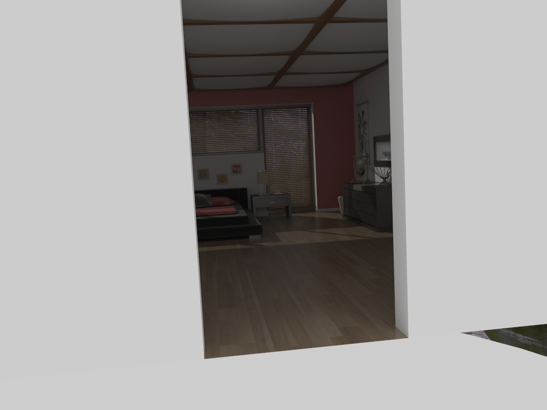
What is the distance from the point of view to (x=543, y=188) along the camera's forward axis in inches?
111

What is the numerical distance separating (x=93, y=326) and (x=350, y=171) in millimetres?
7253

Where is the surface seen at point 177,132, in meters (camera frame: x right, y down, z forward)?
(-0.51, -0.39, 2.52)

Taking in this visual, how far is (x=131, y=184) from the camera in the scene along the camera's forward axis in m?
2.52

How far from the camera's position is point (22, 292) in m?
2.50

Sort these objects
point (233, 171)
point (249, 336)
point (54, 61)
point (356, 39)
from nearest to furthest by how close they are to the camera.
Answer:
1. point (54, 61)
2. point (249, 336)
3. point (356, 39)
4. point (233, 171)

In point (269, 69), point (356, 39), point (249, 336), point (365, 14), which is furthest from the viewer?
point (269, 69)

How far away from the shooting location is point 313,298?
369cm

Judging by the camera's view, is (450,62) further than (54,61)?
Yes

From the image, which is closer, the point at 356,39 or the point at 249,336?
the point at 249,336

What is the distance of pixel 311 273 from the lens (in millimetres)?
4456

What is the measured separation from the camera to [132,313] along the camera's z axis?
8.47 ft

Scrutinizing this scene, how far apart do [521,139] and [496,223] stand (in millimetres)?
517

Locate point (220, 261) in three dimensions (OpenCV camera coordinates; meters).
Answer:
(-0.58, 0.62, 5.20)

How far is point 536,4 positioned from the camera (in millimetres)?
2717

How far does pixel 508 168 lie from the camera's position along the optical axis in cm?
279

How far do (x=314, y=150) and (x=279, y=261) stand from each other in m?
4.46

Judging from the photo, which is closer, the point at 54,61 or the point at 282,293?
the point at 54,61

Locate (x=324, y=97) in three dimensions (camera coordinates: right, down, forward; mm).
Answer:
(974, -2046, 9049)

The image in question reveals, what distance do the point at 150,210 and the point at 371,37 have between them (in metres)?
3.55

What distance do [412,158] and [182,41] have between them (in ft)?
4.67

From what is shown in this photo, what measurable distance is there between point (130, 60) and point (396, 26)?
4.86ft

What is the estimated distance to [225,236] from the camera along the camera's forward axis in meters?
6.48
